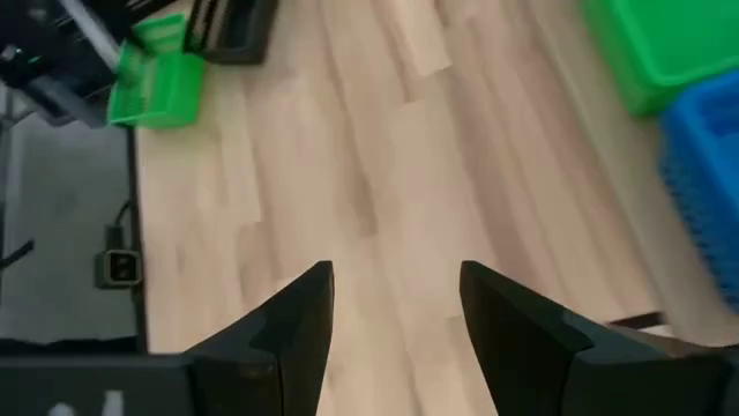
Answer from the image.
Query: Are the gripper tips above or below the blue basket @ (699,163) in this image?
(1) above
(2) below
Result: (2)
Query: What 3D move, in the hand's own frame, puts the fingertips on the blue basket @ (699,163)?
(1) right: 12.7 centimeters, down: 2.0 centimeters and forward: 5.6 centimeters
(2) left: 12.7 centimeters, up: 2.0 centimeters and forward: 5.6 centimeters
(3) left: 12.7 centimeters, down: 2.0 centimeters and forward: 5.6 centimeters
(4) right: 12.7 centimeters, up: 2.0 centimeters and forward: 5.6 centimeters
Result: (4)
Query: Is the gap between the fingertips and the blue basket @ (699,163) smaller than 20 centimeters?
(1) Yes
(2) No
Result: (1)
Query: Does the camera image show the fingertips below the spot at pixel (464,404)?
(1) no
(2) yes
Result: (1)
